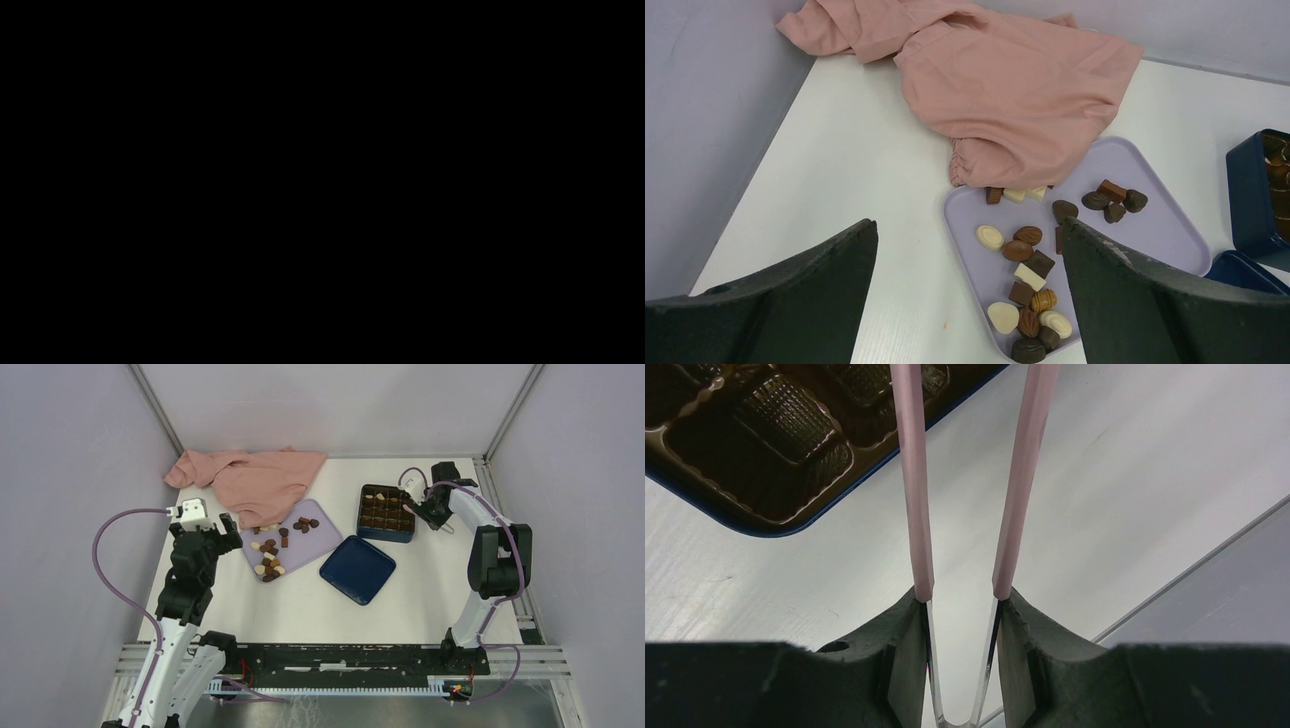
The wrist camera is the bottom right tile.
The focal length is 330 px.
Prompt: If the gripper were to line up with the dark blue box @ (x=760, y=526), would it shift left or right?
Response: Left.

